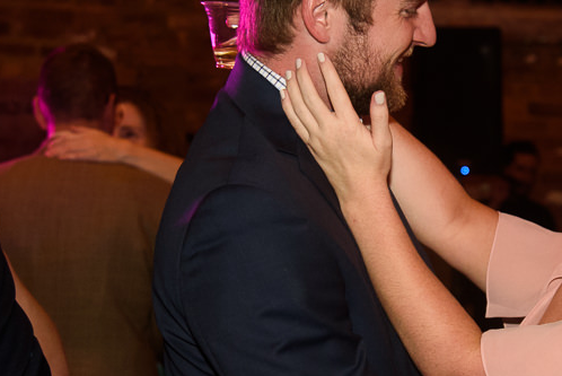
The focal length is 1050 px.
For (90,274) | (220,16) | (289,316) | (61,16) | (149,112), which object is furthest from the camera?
(61,16)

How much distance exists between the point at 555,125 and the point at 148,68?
2.23 metres

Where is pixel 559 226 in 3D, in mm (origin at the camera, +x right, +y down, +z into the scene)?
(1542, 211, 5699)

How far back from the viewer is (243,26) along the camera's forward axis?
1679mm

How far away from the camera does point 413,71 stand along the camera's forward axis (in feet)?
18.4

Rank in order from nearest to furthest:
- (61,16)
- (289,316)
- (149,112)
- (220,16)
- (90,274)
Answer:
1. (289,316)
2. (220,16)
3. (90,274)
4. (149,112)
5. (61,16)

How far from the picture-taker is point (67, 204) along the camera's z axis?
3275 mm

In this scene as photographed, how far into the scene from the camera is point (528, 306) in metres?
2.03

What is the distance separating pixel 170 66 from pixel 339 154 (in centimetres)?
398

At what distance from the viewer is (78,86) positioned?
3.49 metres

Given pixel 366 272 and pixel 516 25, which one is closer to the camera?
pixel 366 272

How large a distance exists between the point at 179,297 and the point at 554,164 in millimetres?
4585

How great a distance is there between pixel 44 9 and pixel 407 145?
11.8 ft

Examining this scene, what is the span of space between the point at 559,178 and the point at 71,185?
3285mm

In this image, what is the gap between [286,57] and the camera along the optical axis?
1.62m

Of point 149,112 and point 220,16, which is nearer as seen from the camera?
point 220,16

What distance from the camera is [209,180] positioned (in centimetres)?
143

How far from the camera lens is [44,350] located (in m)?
1.92

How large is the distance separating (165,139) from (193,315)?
3.62 meters

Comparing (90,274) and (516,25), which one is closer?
(90,274)

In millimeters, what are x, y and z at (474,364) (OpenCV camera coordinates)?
(282, 257, 1506)

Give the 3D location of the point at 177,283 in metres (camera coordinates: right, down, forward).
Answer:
(-0.14, 0.13, 1.43)

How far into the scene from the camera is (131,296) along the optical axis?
10.8 ft
